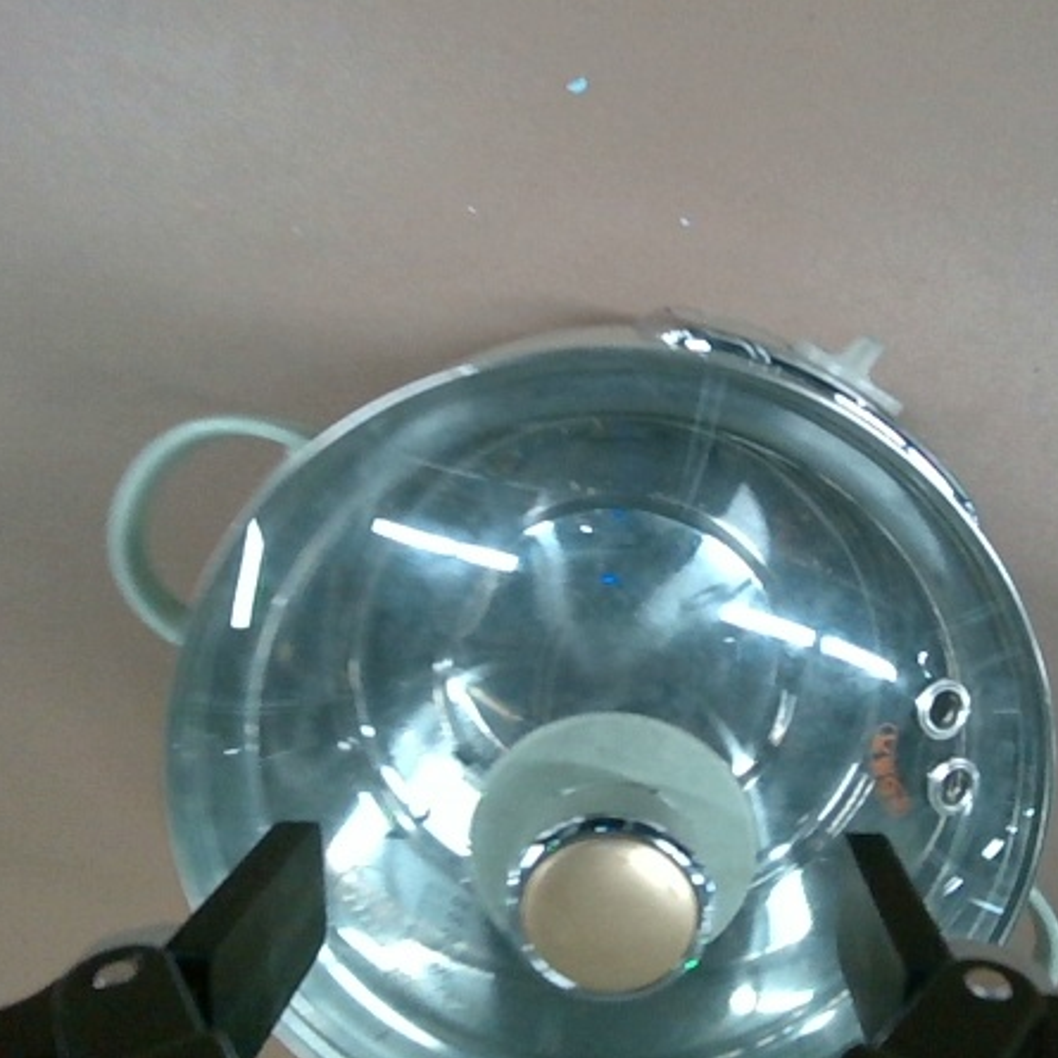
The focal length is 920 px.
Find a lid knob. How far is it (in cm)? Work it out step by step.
Position in the image: (612, 902)
Edges: (521, 914), (700, 914)
Span in the image = 700 - 521 = 179 px
Real span ~ 3.8 cm
Depth = focal length * real span / span in the image = 920 * 3.8 / 179 = 19.5 cm
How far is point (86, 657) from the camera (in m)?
0.38
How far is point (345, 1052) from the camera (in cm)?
26.8
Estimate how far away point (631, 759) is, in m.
0.21
